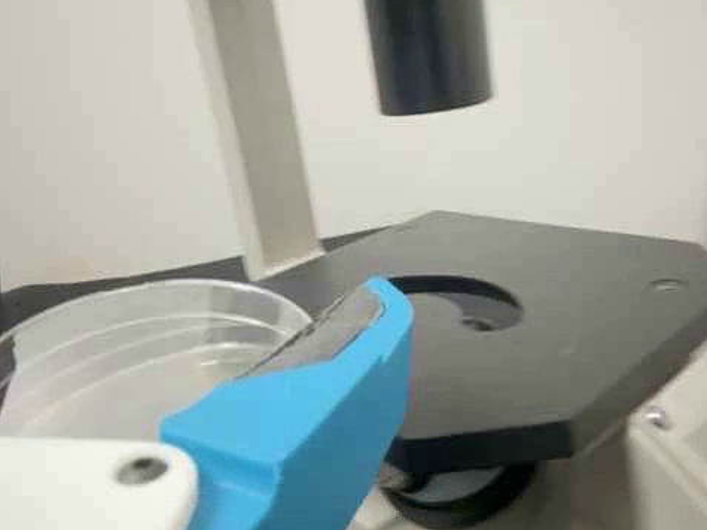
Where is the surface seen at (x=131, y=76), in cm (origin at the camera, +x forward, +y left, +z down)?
(85.7, 29.0, -24.8)

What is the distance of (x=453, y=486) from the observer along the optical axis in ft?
0.844

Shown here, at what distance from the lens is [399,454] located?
0.181 metres

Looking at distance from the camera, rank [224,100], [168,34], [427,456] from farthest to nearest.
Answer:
[168,34] → [224,100] → [427,456]

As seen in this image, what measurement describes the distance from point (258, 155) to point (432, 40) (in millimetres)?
149

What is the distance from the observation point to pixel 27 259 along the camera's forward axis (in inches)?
36.83

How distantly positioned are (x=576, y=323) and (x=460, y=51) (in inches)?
4.00

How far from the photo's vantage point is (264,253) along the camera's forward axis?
1.153 feet

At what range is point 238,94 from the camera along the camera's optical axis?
0.328 metres

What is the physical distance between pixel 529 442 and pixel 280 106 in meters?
0.230

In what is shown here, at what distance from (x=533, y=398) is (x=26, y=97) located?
2.856 feet

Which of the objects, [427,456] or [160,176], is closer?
[427,456]

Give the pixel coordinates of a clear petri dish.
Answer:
[128,353]

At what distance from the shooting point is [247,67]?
1.077ft

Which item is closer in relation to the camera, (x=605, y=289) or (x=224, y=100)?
(x=605, y=289)

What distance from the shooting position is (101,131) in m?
0.880

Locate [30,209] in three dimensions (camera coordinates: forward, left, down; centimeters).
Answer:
(91.3, 44.1, -7.8)

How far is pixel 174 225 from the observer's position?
0.922m
